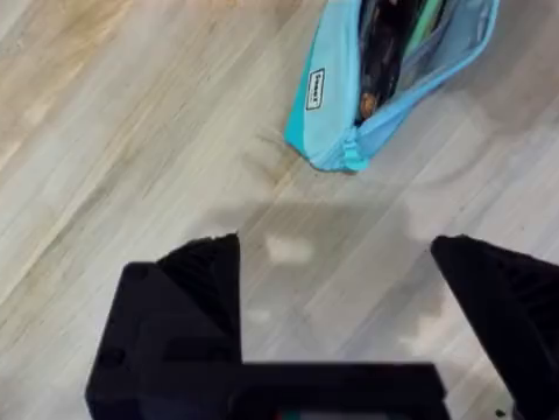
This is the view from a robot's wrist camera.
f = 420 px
estimated 3D distance, point (235, 54) to point (117, 198): 7 in
point (117, 198) camera range: 16 in
depth margin point (235, 54) over point (407, 98): 4 in
distance between point (270, 20) and point (315, 337): 12 in
point (210, 201) z-depth: 16 in
depth reading for point (446, 110): 15 in
estimated depth of point (270, 20): 16 in
